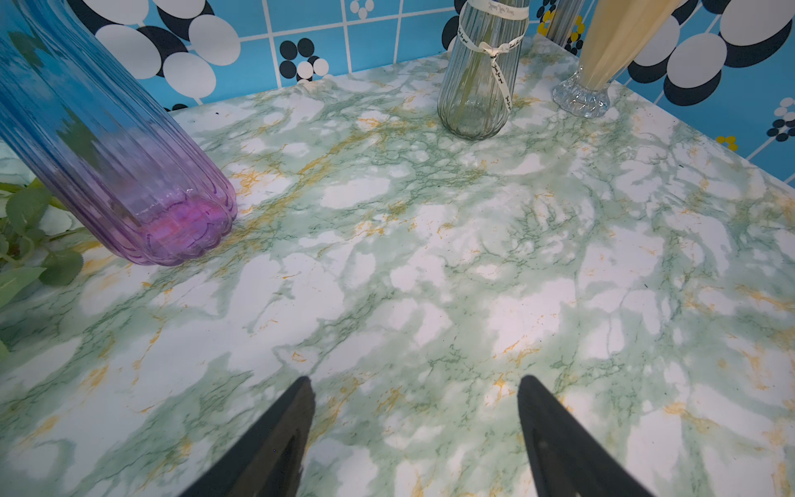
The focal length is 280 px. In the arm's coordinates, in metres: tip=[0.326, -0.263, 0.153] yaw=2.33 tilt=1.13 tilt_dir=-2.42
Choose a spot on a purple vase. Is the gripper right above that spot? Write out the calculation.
Purple vase: at (87, 128)
Spot straight below the gripper: (395, 430)
Gap right in the image ≈ -0.207 m
Gap up in the image ≈ 0.140 m
Image right, in the arm's axes = (cos(yaw), sin(yaw)) = (cos(2.33), sin(2.33)) = (-0.688, 0.725)
Image up, in the arm's axes = (-sin(yaw), cos(yaw)) = (-0.725, -0.688)
Move = gap right × image right + gap up × image up = -0.207 × (-0.688, 0.725) + 0.140 × (-0.725, -0.688) = (0.041, -0.246) m
New position = tip + move = (0.326, -0.263) + (0.041, -0.246) = (0.367, -0.509) m
Distance to move = √(0.041² + (-0.246)²) = 0.249 m
Lined up (within 0.02 m)? 0.249 ≥ 0.02, so no
